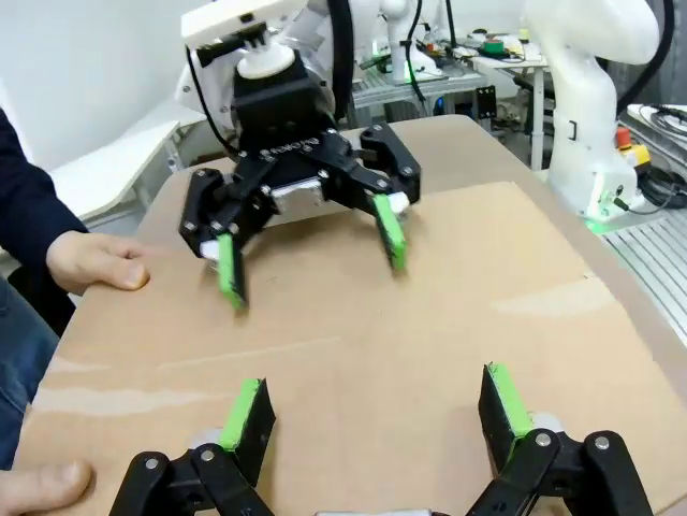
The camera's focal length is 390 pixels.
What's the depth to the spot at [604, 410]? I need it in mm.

129 millimetres.

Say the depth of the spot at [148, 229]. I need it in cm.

54.2 centimetres.

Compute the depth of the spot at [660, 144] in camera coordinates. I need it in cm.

67.6 centimetres.

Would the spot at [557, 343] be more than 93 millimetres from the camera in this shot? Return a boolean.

True

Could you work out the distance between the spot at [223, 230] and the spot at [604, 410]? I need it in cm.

21.8 centimetres.

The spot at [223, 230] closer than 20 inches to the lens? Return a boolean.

True

